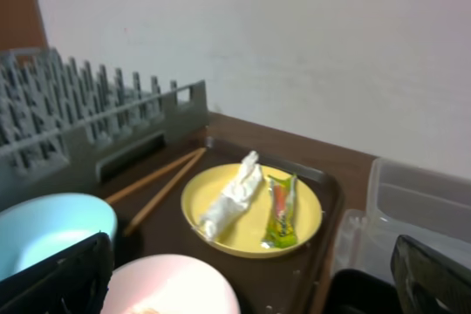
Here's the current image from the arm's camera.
In which direction and by how much should the end effector translate sideways to align with the blue bowl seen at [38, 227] in inches?
8.9 inches to the left, roughly.
Is the green-and-orange snack wrapper seen at [281, 238] on the left or right of the gripper as seen in the photo?
My answer: right.
distance from fingertips to the white wrapper seen at [230, 205] in inches?
Roughly 10.8 inches.
Give me the depth of the brown tray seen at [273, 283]. (in inches)
It's 11.6 inches away.
Does aligning the hand with the brown tray involve moving right? Return a boolean.
true
how far forward along the approach axis is the blue bowl relative to the finger tips
(in inches)
6.6 inches ahead.
